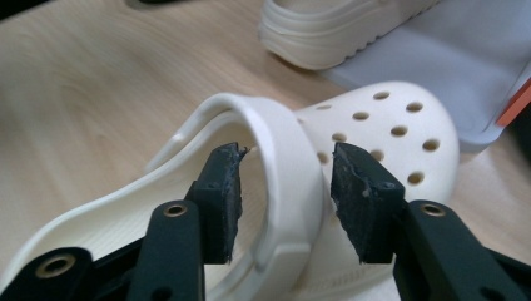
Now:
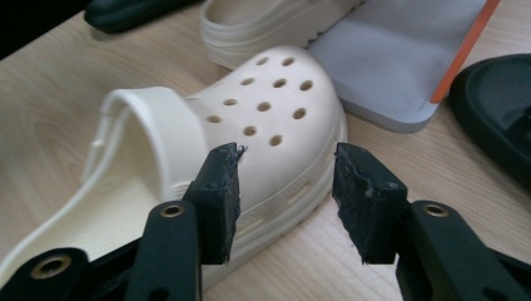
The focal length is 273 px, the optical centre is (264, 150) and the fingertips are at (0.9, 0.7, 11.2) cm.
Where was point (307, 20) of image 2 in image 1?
[372, 22]
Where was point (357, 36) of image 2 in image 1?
[415, 46]
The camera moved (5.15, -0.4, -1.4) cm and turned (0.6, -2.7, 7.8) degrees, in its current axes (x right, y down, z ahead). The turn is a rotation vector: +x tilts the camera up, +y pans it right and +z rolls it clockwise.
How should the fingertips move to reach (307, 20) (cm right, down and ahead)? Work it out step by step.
Match in image 1: (372, 22)
Lens distortion: small
Without the rotation = (372, 22) rotated by (-0.6, 2.7, -7.8) degrees = (368, 9)
Parallax in x = 368 - 307 = 61 px
Pixels from centre = 368 - 264 = 104 px
Depth = (focal length * move right - pixels from centre * move ahead) / parallax = (273 * 5.15 - 104 * (-1.4)) / 61 = (1405.95 - (-145.6)) / 61 = 1551.55 / 61 = 25.4 cm
Right of the camera = (x - centre x) * depth / focal length = (307 - 264) * 25.4 / 273 = 4.0 cm
Down from the camera = (y - centre y) * depth / focal length = (20 - 150) * 25.4 / 273 = -12.1 cm
Offset = (right, down, depth) - fingertips = (4.0, -12.1, 25.4) - (0.9, 0.7, 11.2) = (3.1, -12.8, 14.2) cm
Is that point where the fingertips would close? no
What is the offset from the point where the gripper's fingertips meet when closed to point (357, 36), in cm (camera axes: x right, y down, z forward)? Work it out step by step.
Match in image 1: (415, 46)
Lens distortion: small
Without the rotation = (415, 46) rotated by (-0.6, 2.7, -7.8) degrees = (416, 26)
Parallax in x = 416 - 357 = 59 px
Pixels from centre = 416 - 264 = 152 px
Depth = (focal length * move right - pixels from centre * move ahead) / parallax = (273 * 5.15 - 152 * (-1.4)) / 59 = (1405.95 - (-212.8)) / 59 = 1618.75 / 59 = 27.4 cm
Right of the camera = (x - centre x) * depth / focal length = (357 - 264) * 27.4 / 273 = 9.3 cm
Down from the camera = (y - centre y) * depth / focal length = (36 - 150) * 27.4 / 273 = -11.4 cm
Offset = (right, down, depth) - fingertips = (9.3, -11.4, 27.4) - (0.9, 0.7, 11.2) = (8.4, -12.1, 16.2) cm
Is that point where the fingertips would close? no
